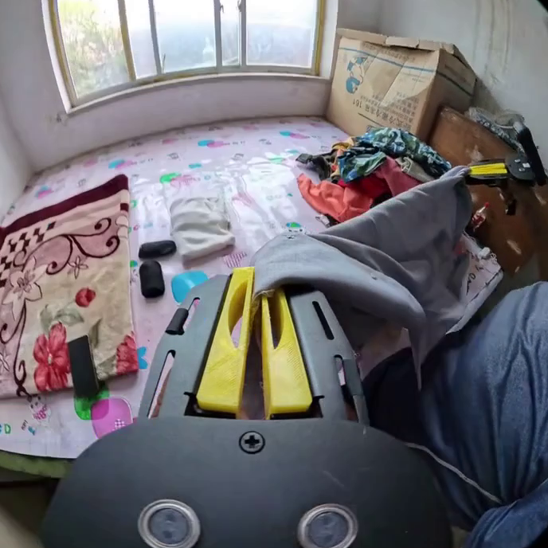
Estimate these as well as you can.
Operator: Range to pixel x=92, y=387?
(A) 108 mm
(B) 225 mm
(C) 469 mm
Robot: C
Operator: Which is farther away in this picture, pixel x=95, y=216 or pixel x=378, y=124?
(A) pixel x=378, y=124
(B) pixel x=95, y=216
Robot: A
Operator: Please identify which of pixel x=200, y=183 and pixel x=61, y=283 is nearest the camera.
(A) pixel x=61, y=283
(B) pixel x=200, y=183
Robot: A
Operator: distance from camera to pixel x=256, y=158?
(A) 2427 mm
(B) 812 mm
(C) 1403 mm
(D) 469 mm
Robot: C
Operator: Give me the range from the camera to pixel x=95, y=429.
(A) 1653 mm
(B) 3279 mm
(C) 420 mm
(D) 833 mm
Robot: C
